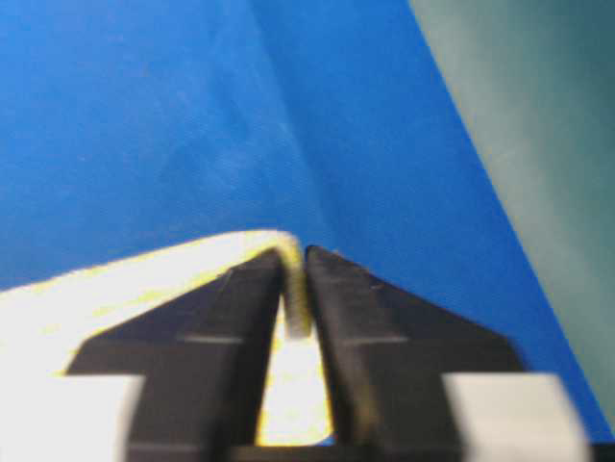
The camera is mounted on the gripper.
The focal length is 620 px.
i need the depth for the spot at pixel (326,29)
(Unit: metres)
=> 0.309 m
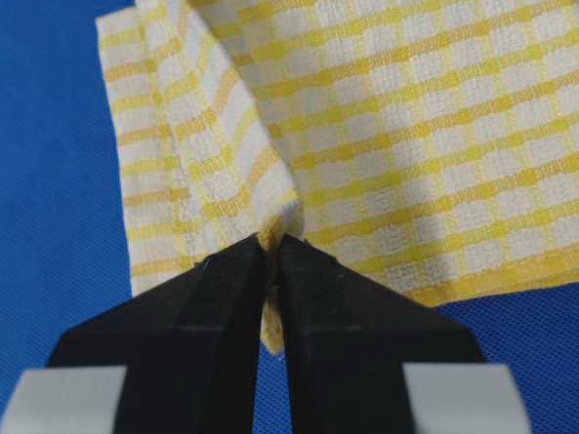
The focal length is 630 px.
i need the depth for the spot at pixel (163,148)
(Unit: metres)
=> 0.232 m
